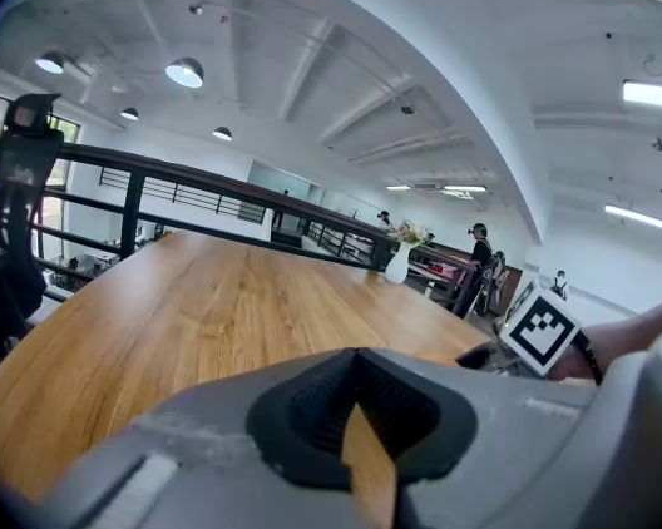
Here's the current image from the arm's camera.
What's nearer the camera in this picture, the surface at (455, 282) or the surface at (454, 130)? the surface at (455, 282)
Compute the depth difference, the surface at (305, 137) minus the surface at (201, 255). 4.69 m
farther from camera: the surface at (394, 176) than the surface at (261, 273)? Answer yes or no. yes
Distance from camera to the surface at (385, 99): does it exceed 1 m? Answer yes or no. yes
How far off is the surface at (385, 99) from the surface at (201, 255)? 3.80 m
